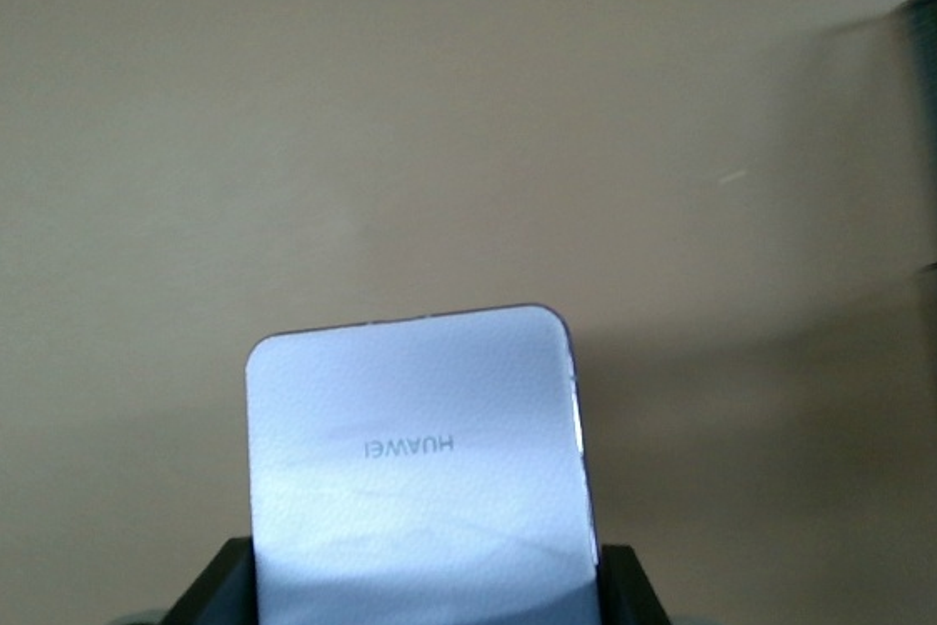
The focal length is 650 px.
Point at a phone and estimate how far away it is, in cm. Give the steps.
Position in the image: (425, 540)
Edge pixels: (254, 532), (589, 502)
Size in the image = √((589 − 254)² + (532 − 502)²) = 336 px
True size ≈ 7.8 cm
Depth = focal length × true size / size in the image = 650 × 7.8 / 336 = 15.1 cm
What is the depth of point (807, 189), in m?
0.33
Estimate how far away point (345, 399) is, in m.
0.15
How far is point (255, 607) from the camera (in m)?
0.14
